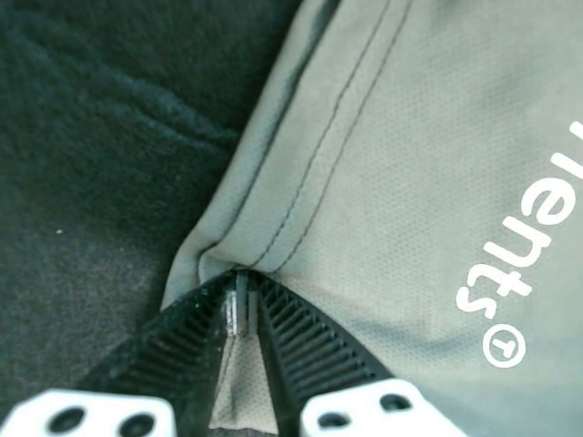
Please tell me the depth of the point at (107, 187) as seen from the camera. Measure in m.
0.132
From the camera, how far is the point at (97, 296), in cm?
14.1
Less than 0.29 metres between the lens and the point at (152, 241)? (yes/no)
yes
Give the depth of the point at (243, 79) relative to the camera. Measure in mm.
123
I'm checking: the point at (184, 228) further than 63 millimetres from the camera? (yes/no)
yes
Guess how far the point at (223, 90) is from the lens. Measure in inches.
4.9
